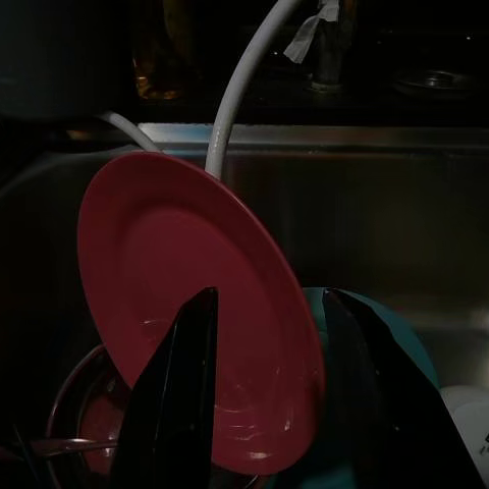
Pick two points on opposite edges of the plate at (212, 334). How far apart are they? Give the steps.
Physical span ≈ 19.5 cm
Edge pixels: (116, 158), (285, 468)
Apparent span = √((285 - 116)² + (468 - 158)²) = 353 px
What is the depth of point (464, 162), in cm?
37.2
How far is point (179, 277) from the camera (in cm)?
25.6
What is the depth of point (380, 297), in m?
0.445
